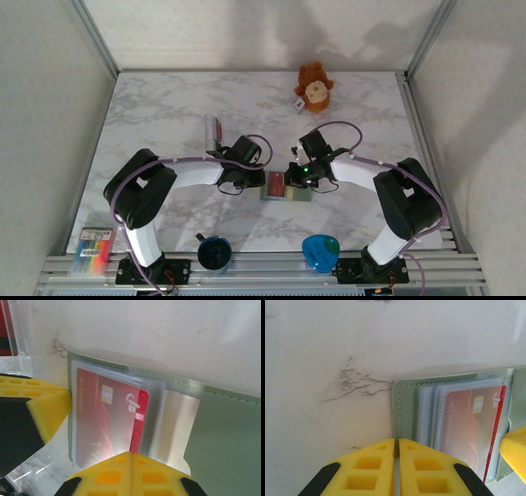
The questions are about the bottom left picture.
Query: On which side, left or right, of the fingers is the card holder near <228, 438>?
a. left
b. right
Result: b.
